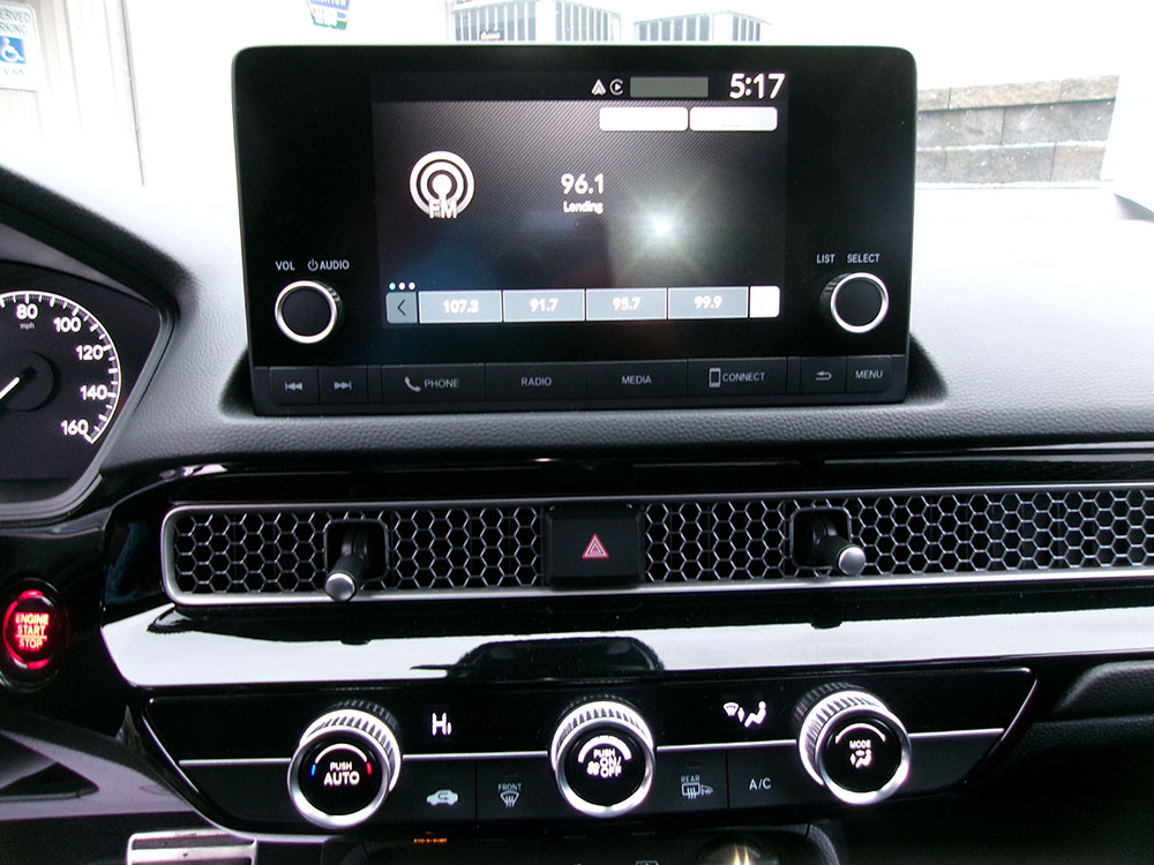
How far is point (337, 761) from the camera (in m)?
0.293
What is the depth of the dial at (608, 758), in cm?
30.6
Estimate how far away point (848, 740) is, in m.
0.303
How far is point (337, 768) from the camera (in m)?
0.293
